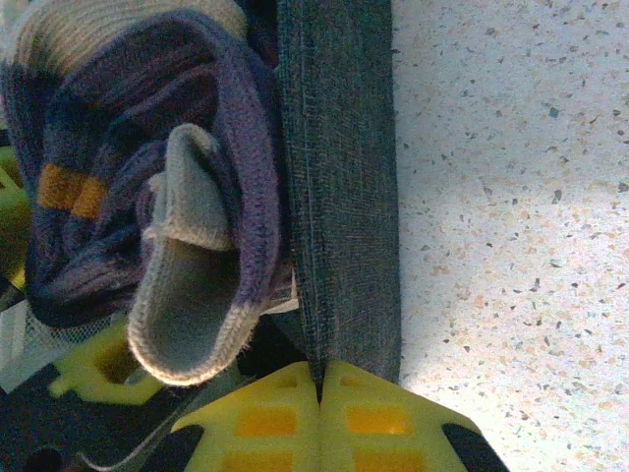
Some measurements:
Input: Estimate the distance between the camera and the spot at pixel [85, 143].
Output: 9.6 centimeters
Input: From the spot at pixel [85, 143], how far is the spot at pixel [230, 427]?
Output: 7.8 centimeters
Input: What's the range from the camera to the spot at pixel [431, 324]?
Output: 16.6 centimeters
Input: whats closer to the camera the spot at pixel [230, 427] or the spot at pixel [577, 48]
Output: the spot at pixel [230, 427]
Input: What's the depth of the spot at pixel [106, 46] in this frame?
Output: 8.6 centimeters
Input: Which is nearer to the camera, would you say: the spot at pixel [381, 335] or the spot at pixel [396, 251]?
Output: the spot at pixel [381, 335]
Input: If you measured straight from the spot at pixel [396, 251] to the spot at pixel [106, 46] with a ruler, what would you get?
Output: 12.5 centimeters
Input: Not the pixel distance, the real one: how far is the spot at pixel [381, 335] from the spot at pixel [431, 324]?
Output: 3.8 centimeters
